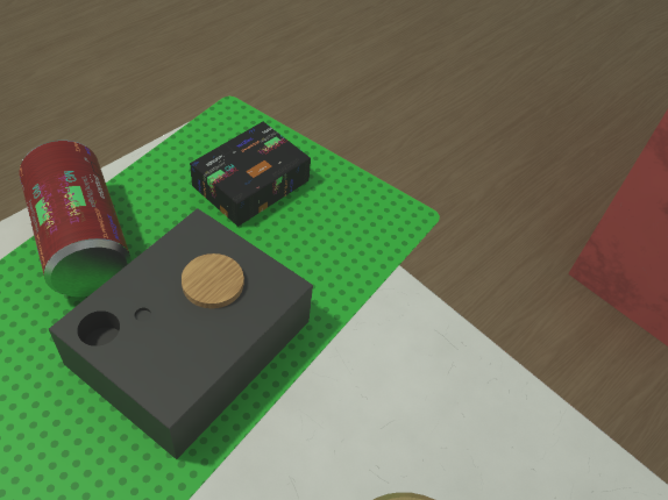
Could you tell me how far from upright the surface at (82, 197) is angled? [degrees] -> 71°
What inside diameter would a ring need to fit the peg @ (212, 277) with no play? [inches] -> 1.8in
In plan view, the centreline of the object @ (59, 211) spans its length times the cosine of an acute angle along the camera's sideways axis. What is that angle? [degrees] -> 66°
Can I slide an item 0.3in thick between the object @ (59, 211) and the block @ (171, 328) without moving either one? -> Yep
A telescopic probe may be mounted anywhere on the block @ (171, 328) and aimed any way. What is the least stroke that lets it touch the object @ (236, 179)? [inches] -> 1.5in
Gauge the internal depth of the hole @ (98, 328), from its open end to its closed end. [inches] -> 0.8in
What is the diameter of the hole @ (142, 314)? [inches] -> 0.5in
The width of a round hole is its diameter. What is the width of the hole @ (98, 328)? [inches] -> 1.1in
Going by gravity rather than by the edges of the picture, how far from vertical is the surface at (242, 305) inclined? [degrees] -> 89°
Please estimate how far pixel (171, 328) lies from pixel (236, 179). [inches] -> 6.8in
